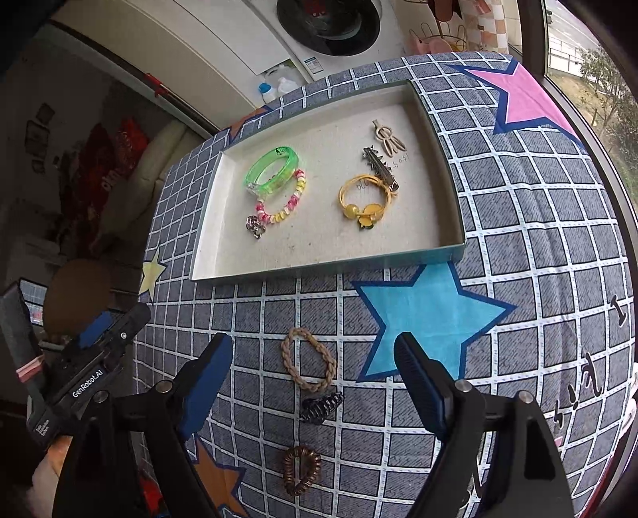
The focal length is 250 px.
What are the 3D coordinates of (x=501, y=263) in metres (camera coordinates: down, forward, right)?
(-0.007, 0.152, 0.150)

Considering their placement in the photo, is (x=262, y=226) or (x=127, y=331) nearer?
(x=127, y=331)

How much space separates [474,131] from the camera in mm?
180

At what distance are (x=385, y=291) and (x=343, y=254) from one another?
0.164 feet

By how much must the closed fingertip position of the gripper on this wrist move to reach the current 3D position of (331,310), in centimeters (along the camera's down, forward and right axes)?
(-0.3, 8.4, 1.6)

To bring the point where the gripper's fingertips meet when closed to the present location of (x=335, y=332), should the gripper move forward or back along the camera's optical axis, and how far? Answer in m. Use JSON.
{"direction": "forward", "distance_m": 0.077}

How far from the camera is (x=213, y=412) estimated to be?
0.818ft

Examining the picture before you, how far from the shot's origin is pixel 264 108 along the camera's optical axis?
0.356 meters

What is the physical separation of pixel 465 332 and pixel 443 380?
10.7cm

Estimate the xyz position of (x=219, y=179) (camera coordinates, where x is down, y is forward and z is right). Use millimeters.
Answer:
(-136, 323, -136)

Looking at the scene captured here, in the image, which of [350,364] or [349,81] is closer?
[350,364]

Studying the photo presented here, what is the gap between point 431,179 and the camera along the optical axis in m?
0.193

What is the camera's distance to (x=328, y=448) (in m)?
0.178

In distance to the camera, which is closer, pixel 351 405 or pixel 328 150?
pixel 351 405

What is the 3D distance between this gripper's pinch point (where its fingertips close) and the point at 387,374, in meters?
0.087

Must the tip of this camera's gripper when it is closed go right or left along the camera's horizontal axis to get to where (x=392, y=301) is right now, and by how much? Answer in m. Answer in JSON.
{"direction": "right", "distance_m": 0.063}

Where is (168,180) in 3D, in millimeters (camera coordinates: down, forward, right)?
(-219, 484, -342)

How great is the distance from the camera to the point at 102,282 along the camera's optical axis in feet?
3.426

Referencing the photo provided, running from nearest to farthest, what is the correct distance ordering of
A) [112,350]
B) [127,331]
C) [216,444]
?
[112,350], [127,331], [216,444]

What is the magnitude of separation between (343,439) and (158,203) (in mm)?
573

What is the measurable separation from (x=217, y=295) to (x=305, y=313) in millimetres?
129

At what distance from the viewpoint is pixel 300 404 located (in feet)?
0.665

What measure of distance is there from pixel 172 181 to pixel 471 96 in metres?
0.585

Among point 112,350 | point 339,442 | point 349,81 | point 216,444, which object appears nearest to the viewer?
point 112,350

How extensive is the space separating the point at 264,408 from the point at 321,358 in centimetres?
8.6

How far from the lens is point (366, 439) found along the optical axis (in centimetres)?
16.6

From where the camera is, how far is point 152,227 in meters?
0.455
